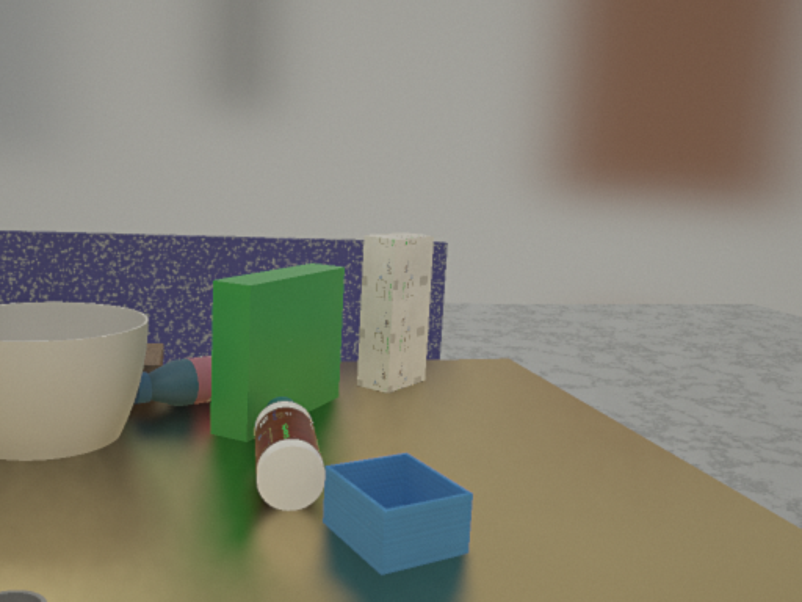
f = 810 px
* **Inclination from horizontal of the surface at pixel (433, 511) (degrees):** 89
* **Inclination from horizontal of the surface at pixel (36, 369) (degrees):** 85
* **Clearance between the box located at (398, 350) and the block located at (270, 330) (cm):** 5
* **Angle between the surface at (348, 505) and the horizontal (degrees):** 90
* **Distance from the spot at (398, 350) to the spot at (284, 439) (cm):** 33
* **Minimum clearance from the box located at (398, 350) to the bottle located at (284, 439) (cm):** 18
